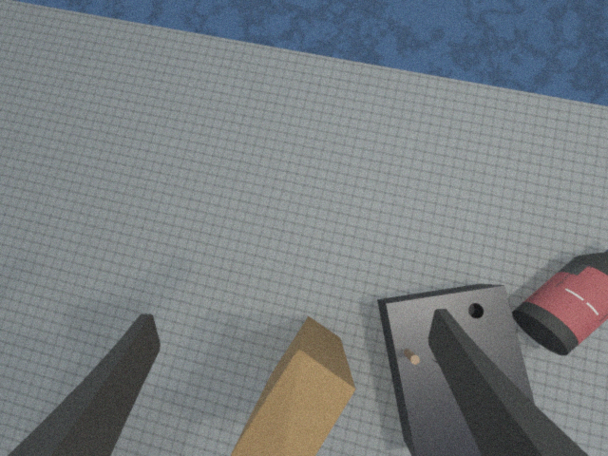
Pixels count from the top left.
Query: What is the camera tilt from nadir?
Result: about 9°
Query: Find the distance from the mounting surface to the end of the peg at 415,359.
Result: about 26 mm
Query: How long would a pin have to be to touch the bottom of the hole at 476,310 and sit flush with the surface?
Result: about 21 mm
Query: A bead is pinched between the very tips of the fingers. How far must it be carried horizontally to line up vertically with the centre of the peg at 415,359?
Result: about 118 mm
